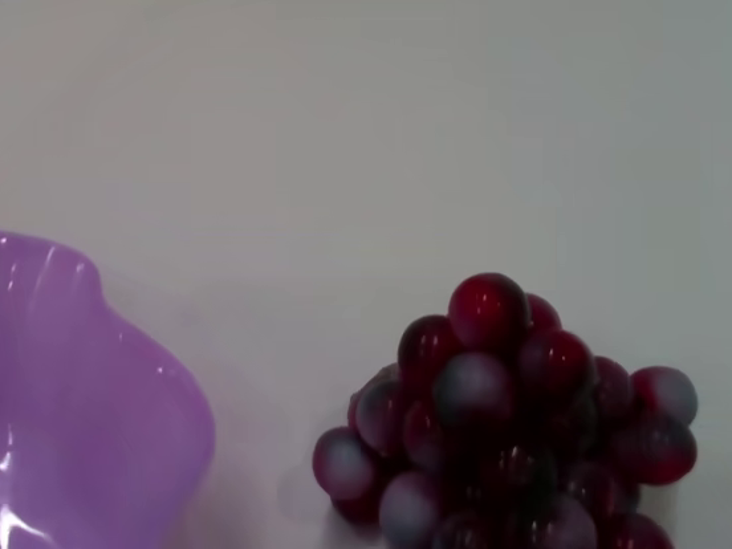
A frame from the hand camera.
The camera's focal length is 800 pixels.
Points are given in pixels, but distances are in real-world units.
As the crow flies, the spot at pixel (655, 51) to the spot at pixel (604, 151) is 3 inches.
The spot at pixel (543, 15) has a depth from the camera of 17 inches.
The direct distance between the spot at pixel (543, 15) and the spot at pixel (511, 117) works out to 4 inches.
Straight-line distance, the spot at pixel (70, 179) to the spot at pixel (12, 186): 1 inch.
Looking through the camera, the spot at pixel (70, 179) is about 14 inches away.
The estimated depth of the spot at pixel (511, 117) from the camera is 15 inches.
